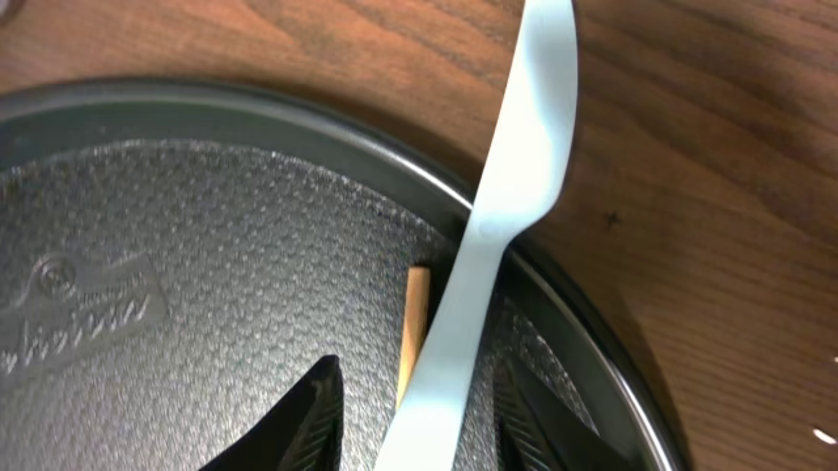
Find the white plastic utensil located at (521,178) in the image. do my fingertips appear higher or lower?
Lower.
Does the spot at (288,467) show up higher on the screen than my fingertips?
No.
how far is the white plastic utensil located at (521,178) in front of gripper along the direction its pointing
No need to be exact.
About 5 cm.
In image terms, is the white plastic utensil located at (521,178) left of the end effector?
No.
